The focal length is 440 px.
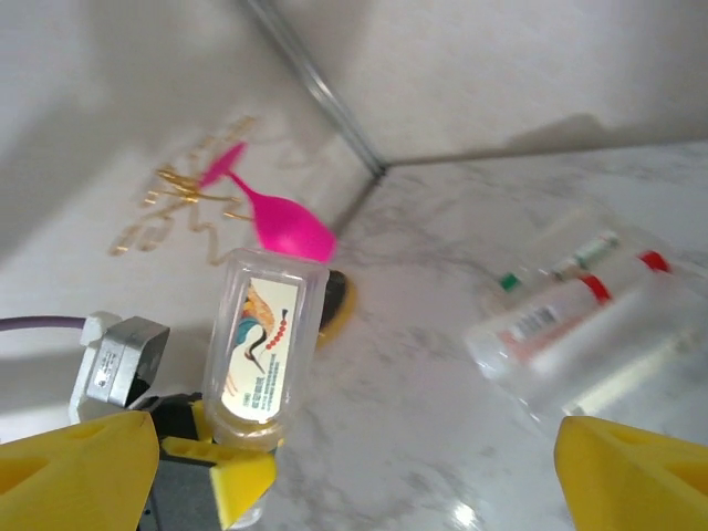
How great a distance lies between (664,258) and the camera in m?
0.44

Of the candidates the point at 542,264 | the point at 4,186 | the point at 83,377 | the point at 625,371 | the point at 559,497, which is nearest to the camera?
the point at 83,377

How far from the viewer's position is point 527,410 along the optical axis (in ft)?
1.40

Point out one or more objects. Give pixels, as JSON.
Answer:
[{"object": "clear bottle", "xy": [260, 343]}]

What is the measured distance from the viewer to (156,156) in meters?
0.69

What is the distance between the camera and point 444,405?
0.49 metres

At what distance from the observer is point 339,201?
93.7 cm

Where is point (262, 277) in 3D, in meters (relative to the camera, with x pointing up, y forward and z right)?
(-0.004, 0.231, -0.048)

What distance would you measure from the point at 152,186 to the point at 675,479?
2.465 feet

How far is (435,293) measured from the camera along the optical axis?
606 mm

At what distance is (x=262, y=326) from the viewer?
23.2cm

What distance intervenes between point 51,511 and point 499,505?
0.41m

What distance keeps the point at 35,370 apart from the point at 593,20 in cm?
85.5

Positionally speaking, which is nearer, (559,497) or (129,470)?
(129,470)

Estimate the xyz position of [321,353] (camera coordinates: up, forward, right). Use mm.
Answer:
(-130, 673, -50)

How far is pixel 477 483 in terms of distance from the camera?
16.23 inches

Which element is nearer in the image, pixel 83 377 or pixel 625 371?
pixel 83 377

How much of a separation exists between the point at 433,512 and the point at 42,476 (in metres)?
0.43
